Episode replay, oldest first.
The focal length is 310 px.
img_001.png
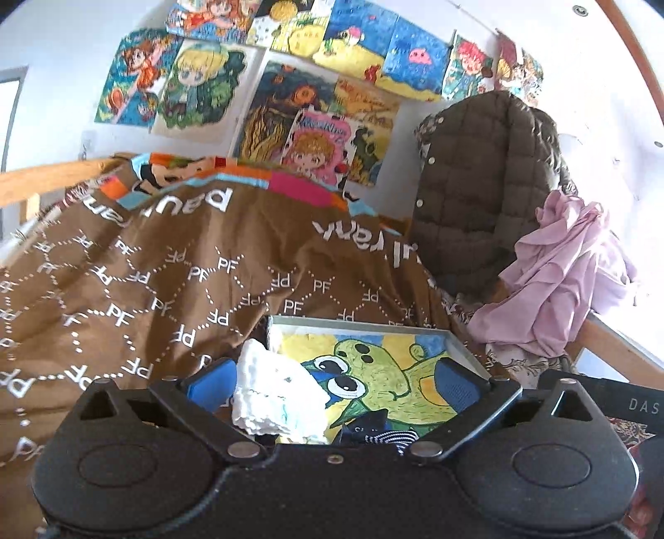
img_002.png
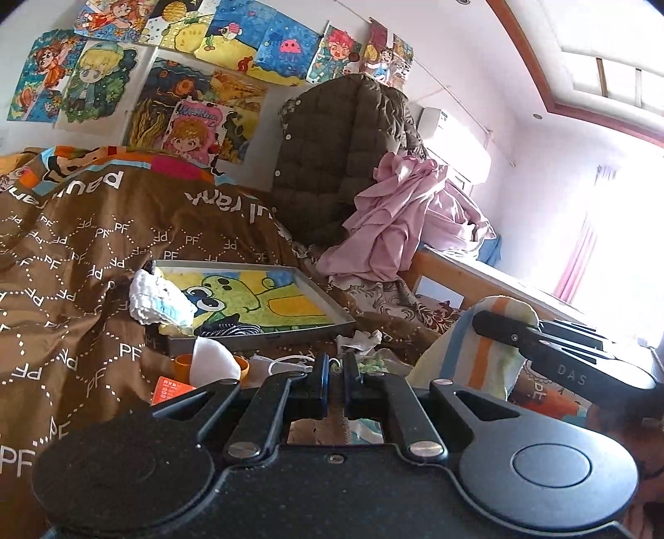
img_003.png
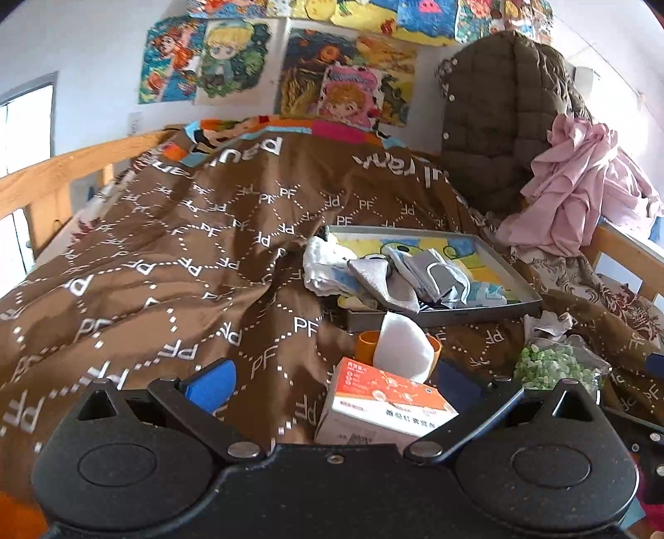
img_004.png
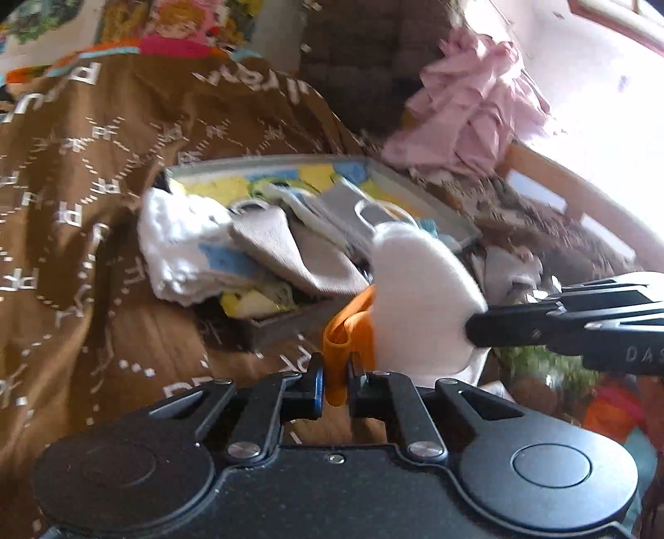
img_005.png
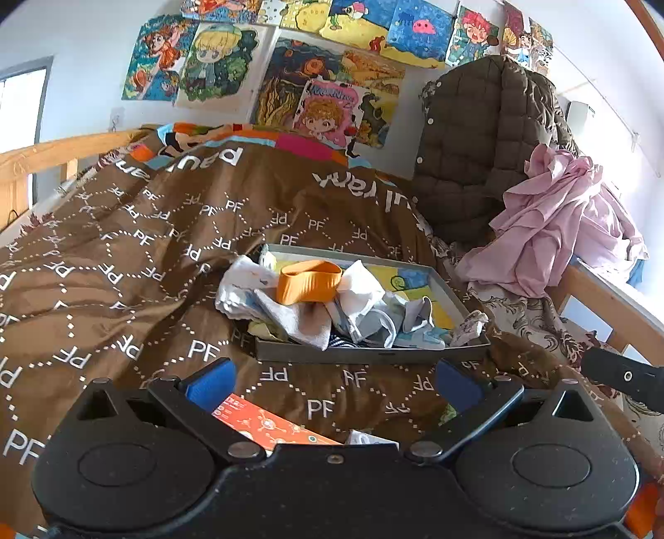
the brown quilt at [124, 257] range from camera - 14 in
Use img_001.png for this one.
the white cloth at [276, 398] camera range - 11 in
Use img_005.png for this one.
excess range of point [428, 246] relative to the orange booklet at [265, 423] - 19 in
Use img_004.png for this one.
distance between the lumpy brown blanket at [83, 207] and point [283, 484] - 11 in
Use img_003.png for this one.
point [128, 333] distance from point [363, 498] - 10 in
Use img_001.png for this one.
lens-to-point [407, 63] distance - 37 in
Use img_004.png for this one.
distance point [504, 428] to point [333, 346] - 3 in
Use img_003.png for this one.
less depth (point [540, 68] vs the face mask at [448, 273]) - the face mask at [448, 273]
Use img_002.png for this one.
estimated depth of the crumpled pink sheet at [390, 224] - 31 in
